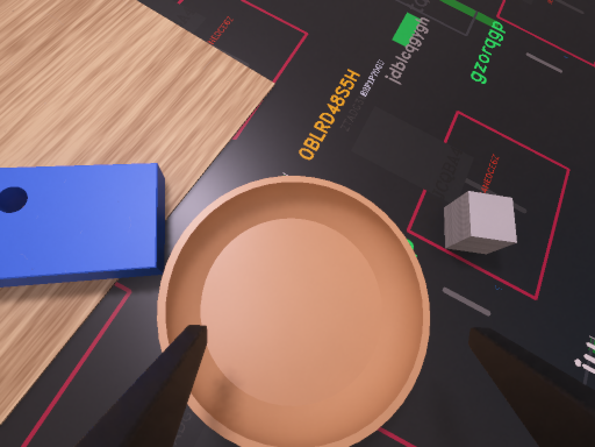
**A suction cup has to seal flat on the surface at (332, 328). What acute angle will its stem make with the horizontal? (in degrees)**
90°

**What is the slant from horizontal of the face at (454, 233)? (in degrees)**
90°

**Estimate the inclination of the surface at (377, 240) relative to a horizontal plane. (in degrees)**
55°

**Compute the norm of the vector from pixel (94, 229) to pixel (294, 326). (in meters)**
0.099 m

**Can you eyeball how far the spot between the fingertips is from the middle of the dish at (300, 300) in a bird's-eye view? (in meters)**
0.017 m

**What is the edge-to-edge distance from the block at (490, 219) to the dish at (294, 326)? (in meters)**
0.033 m

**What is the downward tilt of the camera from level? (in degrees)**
70°

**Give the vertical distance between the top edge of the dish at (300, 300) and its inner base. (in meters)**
0.019 m

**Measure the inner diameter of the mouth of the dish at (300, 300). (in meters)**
0.111 m

